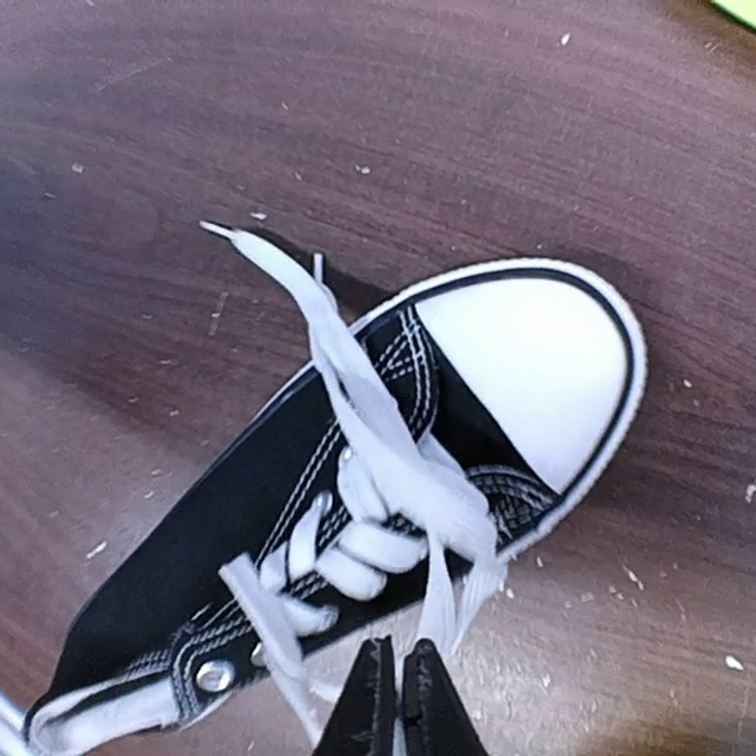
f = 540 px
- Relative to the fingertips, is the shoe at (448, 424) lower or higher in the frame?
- In the frame, the shoe at (448, 424) appears higher than the fingertips.
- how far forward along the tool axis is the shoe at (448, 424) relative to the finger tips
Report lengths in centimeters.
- Estimated 6.4 centimeters.
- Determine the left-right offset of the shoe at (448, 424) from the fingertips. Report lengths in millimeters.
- 14 millimeters to the right, more or less.
